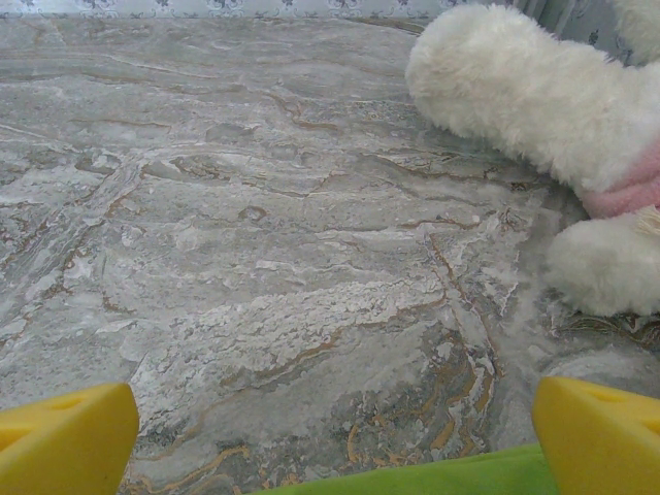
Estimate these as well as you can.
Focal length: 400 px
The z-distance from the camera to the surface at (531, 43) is 21.7cm.
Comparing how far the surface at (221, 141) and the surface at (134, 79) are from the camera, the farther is the surface at (134, 79).
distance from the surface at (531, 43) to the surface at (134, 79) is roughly 27.3cm
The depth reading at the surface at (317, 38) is 36.2cm.
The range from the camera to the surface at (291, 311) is 18.1cm.
